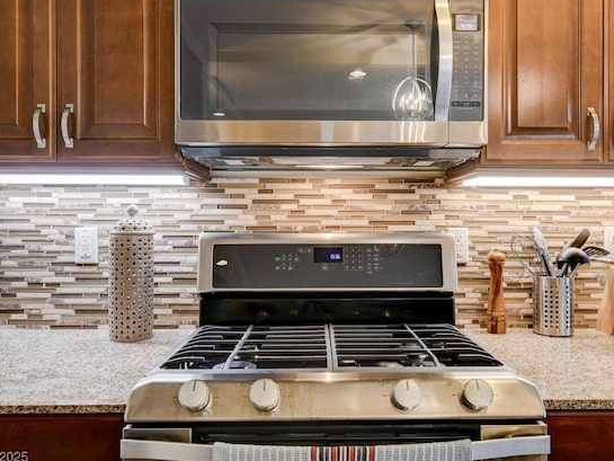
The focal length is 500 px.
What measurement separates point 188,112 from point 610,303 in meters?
1.33

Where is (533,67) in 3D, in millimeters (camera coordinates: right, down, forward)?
(588, -424, 1268)

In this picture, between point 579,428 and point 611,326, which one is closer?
point 579,428

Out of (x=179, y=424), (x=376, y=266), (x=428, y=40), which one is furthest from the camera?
(x=376, y=266)

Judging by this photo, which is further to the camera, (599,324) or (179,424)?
(599,324)

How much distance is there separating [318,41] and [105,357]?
3.15ft

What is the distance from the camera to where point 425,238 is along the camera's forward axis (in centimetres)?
146

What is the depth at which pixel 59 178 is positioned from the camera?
1.50 meters

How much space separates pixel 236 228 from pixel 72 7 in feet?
2.44

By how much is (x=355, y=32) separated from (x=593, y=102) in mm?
647

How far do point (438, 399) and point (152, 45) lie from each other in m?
1.08

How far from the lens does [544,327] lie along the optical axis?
148 cm

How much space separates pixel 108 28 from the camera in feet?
4.21

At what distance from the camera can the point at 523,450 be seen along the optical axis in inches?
36.1

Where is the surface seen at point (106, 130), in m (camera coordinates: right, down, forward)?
(-0.51, -0.26, 1.29)

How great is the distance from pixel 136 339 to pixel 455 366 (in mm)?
894

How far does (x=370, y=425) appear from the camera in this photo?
947 mm

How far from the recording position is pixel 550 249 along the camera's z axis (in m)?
1.59

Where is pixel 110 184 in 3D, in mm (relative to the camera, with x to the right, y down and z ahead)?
(-620, -147, 1598)

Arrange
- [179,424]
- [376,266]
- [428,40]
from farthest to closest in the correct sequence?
[376,266], [428,40], [179,424]

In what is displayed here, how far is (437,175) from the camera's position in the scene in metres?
1.60

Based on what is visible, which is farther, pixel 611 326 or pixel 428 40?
pixel 611 326

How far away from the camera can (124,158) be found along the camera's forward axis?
1.29m
